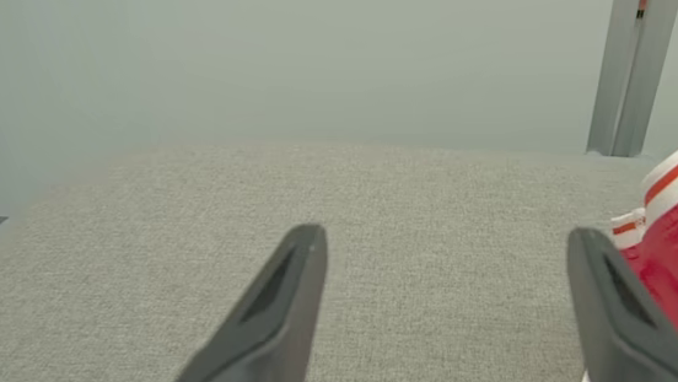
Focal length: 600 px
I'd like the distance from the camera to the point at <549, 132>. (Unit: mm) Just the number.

785

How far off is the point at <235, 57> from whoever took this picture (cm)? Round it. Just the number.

81

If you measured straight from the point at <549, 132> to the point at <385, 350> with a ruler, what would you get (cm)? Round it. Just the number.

58

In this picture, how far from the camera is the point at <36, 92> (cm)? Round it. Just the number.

89

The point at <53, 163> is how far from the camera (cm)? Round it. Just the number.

94

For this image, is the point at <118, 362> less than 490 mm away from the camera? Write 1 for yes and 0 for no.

1

